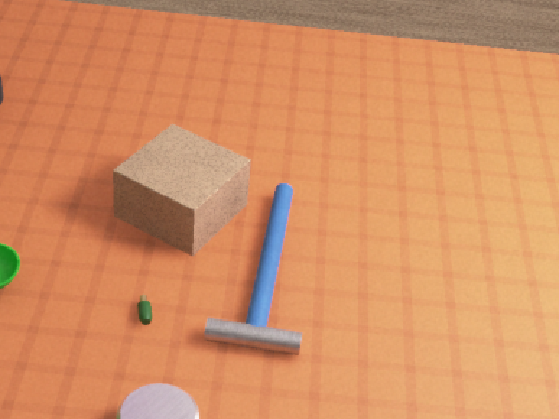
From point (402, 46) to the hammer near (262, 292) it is 0.7 m.
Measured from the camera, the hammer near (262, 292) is 1.2 m away.
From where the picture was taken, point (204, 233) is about 1.3 m away.
